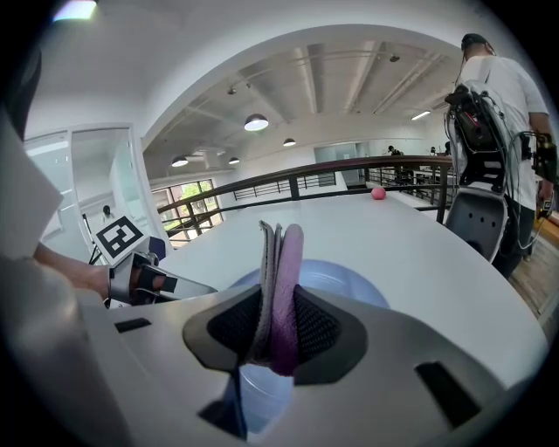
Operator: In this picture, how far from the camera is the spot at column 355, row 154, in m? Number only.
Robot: 5.245
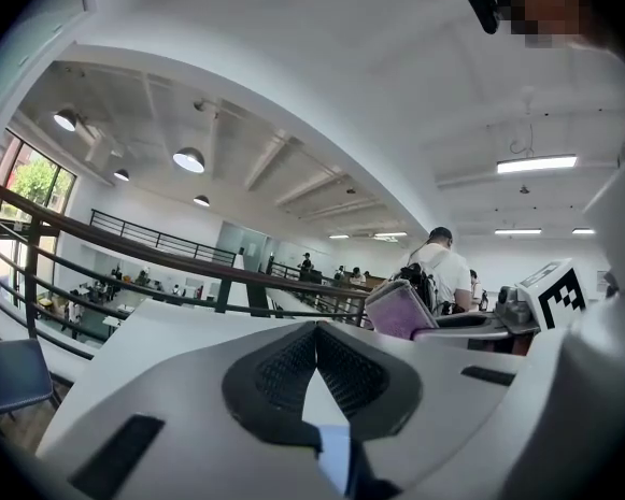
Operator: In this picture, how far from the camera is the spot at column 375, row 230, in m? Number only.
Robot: 5.504
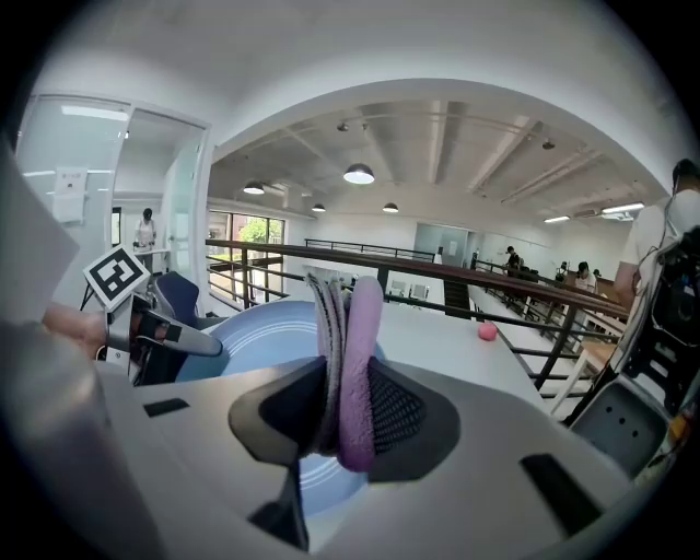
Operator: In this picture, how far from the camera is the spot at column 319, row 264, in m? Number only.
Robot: 6.338
